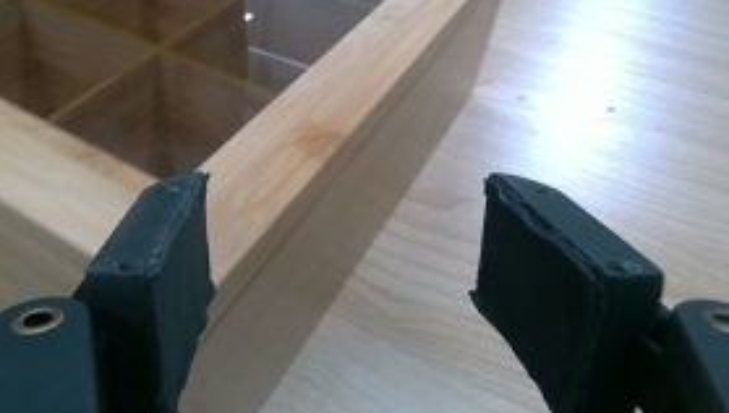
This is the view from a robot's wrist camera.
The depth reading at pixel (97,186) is 0.119 metres.
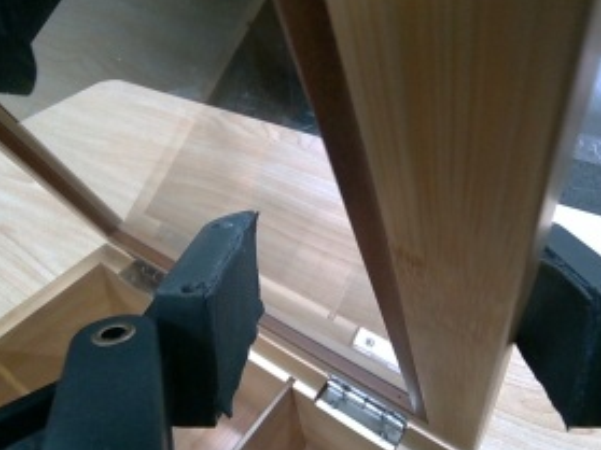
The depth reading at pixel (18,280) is 0.379 metres.
